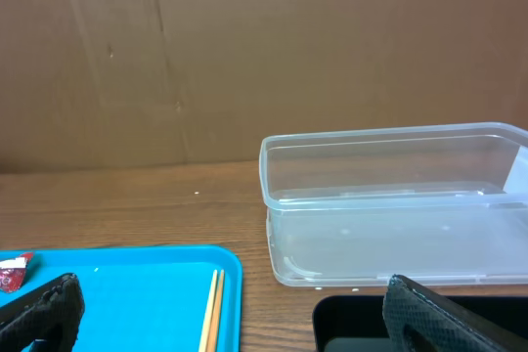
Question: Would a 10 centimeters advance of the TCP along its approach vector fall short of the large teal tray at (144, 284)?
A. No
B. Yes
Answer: B

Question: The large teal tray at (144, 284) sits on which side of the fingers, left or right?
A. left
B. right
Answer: A

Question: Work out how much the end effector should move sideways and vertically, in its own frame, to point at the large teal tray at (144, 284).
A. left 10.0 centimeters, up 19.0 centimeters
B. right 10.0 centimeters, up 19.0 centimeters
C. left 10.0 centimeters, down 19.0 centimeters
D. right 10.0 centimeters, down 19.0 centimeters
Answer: C

